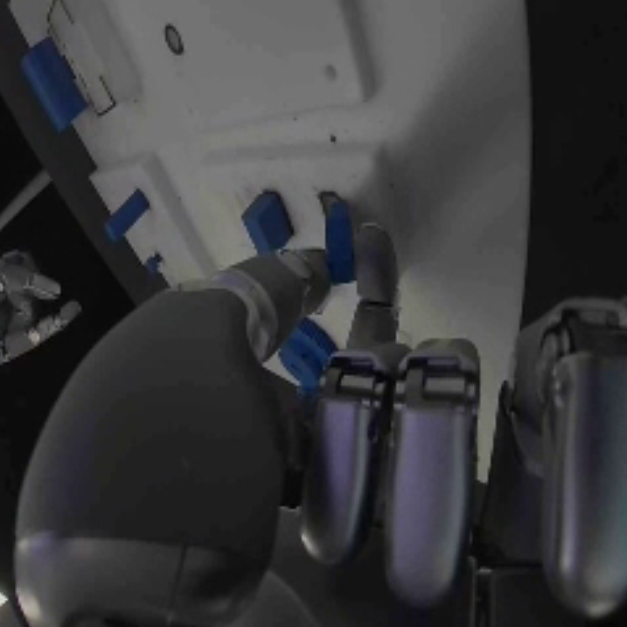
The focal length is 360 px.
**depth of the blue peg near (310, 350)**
25.5 cm

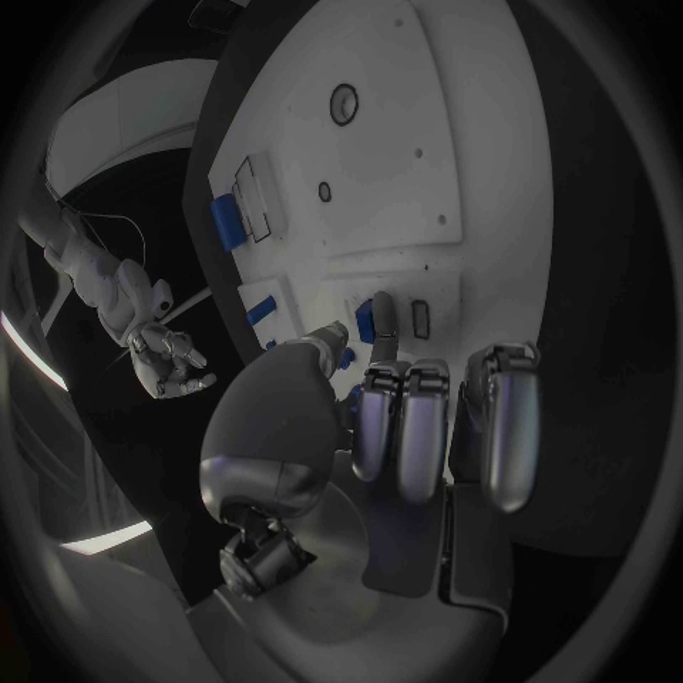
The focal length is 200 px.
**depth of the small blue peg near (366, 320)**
13.9 cm

